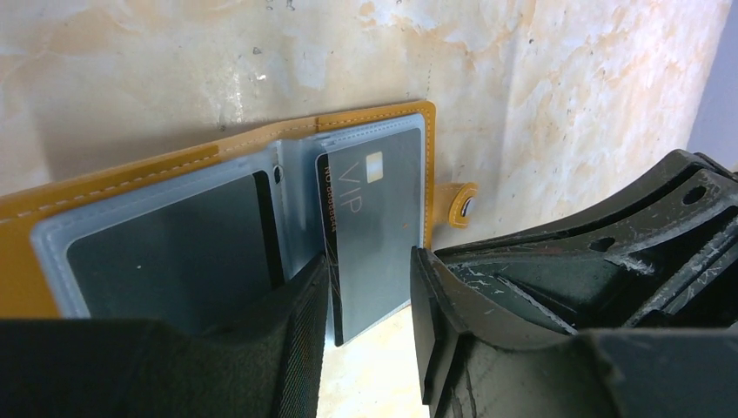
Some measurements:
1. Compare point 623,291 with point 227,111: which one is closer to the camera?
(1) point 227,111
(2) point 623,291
1
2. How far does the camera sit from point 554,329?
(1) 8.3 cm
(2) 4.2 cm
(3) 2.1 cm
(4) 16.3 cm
4
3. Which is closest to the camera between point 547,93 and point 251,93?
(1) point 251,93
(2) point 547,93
1
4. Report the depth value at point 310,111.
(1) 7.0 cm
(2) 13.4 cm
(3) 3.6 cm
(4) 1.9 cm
2
